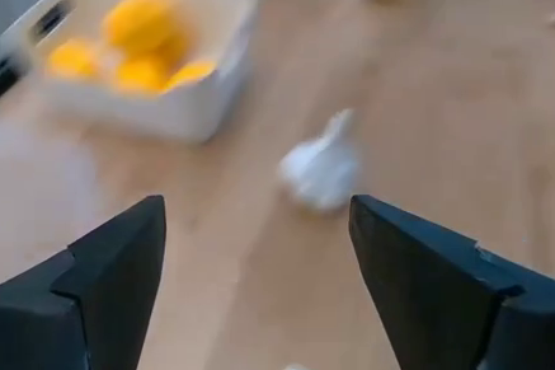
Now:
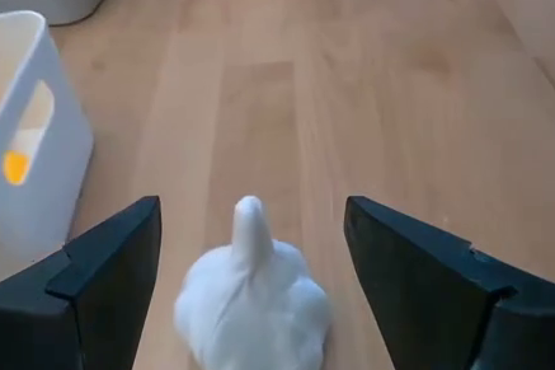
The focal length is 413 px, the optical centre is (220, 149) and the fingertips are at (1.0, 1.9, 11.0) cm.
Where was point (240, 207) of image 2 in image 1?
[336, 117]
